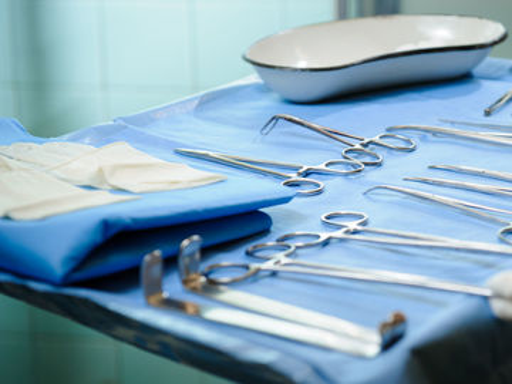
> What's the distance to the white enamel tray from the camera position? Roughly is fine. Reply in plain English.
The white enamel tray sits about 135 centimeters away.
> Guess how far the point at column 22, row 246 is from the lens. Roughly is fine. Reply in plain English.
That's 81 centimeters.
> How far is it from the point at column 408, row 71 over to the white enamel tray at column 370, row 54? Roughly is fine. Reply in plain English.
I get 8 centimeters.
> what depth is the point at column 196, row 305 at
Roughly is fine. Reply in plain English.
It's roughly 77 centimeters from the lens.
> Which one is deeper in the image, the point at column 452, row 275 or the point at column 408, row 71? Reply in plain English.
My answer is the point at column 408, row 71.
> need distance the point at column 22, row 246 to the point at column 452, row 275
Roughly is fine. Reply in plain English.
Looks like 27 centimeters.
